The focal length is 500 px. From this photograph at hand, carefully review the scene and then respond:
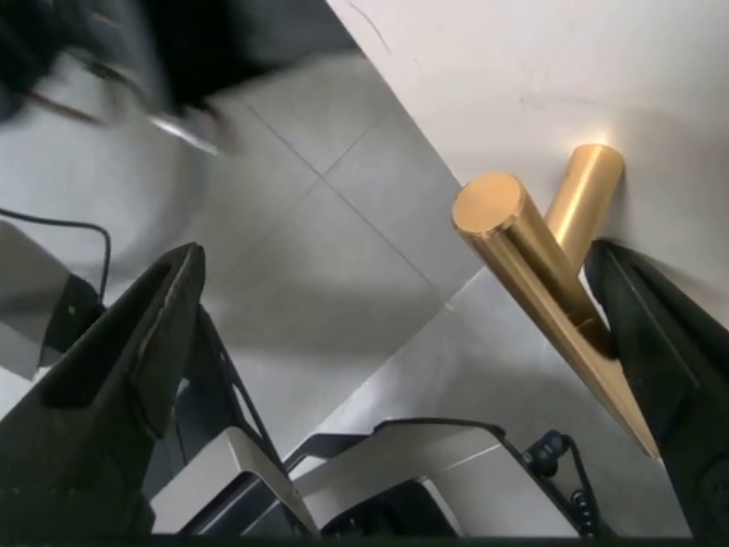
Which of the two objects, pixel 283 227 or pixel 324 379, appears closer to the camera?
pixel 283 227

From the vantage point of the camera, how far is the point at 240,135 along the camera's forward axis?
22.67 inches

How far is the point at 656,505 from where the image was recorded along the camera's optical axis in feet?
2.042

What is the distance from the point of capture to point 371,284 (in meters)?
0.796

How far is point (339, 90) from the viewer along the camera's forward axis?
0.582 meters

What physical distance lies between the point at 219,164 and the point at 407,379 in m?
0.532

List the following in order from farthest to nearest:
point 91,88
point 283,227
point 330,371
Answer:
point 330,371 > point 283,227 > point 91,88

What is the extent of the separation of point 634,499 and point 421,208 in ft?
1.578

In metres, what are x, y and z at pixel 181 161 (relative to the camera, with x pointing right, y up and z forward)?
(-0.212, 0.130, 0.572)

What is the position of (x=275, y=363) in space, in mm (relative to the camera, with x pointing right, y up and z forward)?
(-149, -153, 835)

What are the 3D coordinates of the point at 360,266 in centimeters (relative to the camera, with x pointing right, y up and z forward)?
(-0.5, 1.1, 76.5)

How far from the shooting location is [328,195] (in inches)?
26.26

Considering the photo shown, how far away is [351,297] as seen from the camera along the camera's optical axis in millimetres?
797

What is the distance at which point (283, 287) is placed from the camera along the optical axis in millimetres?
737

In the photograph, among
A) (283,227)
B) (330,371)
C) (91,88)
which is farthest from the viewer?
(330,371)

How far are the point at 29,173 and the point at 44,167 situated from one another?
1.7 cm

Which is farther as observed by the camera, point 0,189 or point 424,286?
point 424,286

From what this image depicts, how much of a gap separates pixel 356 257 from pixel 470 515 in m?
0.379

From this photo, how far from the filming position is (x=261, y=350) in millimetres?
800

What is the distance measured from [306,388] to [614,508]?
0.512 m

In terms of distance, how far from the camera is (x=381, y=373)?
0.952m

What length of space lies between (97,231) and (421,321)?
0.541 meters

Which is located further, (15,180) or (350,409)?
(350,409)
